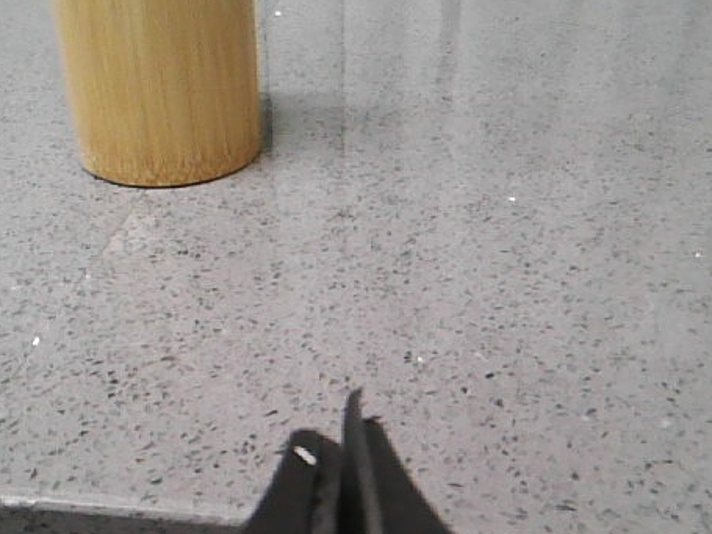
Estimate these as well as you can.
what is distance of pixel (x=294, y=376) to the camera
Answer: About 21.7 centimeters.
How far from the camera would you say pixel (x=526, y=96) is?
Answer: About 40.5 centimeters.
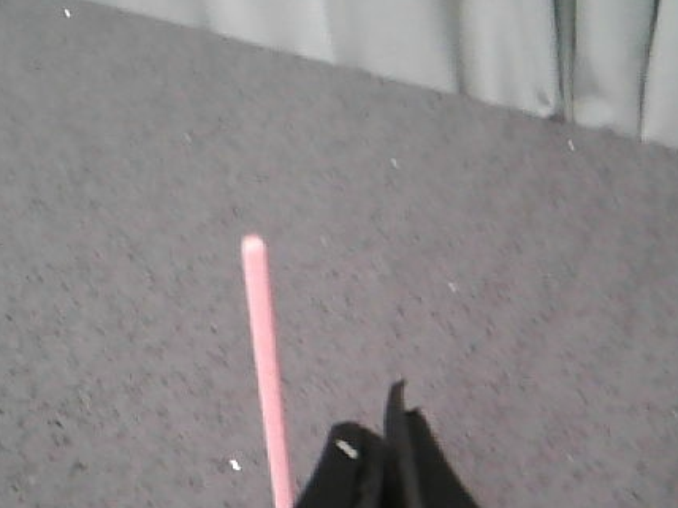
what is distance of pixel (x=59, y=121) to the camera
Answer: About 63.5 centimeters.
How far from the camera would you say pixel (x=271, y=494) is?
Answer: About 40.2 centimeters.
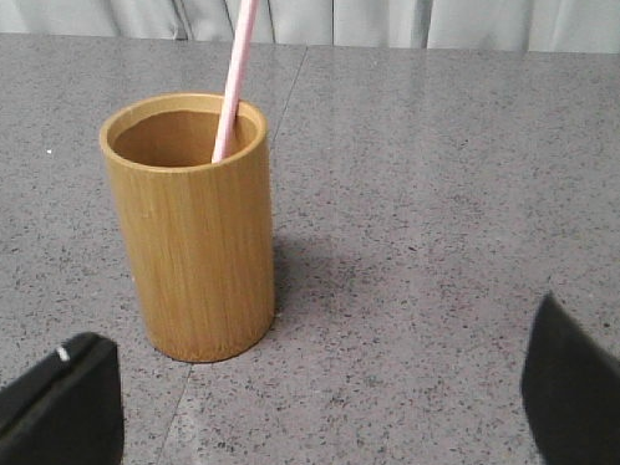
what is distance of pixel (x=8, y=461) to the camera
Answer: About 8.0 centimeters.
How far from the camera would you say pixel (x=37, y=224) is?
Answer: About 45.6 centimeters.
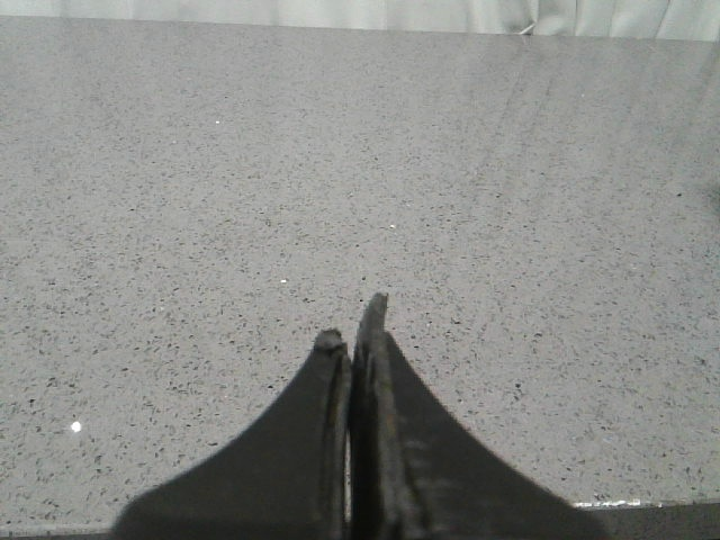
what is distance of pixel (x=377, y=275) to the camera
Answer: About 35.6 centimeters.
How far from the camera would you say pixel (x=397, y=129) is?
Answer: About 52.0 centimeters.
